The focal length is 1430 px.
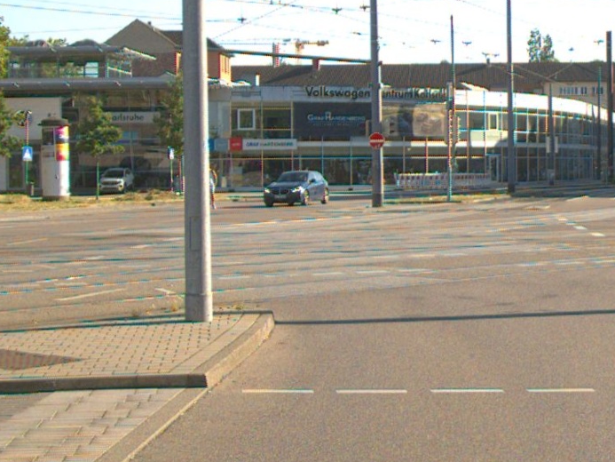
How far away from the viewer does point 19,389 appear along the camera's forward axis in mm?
10260

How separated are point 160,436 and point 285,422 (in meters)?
0.88

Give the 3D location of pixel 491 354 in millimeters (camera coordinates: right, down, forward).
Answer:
(1584, 1020, 12303)

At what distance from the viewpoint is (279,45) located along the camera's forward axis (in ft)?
185

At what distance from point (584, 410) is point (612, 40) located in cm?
4019

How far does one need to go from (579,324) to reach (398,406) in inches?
218

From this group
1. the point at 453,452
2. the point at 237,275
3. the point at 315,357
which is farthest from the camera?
the point at 237,275

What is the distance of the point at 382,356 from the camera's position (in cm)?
1221

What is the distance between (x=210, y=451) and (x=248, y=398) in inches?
75.8

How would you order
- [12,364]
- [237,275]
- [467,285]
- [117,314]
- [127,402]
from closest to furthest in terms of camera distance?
[127,402]
[12,364]
[117,314]
[467,285]
[237,275]

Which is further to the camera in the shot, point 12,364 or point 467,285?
point 467,285

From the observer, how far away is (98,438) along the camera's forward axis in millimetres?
8518

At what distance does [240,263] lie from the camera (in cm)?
2430

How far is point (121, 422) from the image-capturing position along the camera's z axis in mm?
8944

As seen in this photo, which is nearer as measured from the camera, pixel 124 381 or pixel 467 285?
pixel 124 381

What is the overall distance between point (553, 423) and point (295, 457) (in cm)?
193

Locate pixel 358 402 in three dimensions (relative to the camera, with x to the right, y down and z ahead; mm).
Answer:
(357, 1118, 9935)

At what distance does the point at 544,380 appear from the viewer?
428 inches

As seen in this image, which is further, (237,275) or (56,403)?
(237,275)

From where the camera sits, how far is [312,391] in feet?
33.9

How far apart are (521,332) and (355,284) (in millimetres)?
5364

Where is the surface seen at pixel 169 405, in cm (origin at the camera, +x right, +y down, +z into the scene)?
(-89, 108, 954)

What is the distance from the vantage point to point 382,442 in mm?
8434
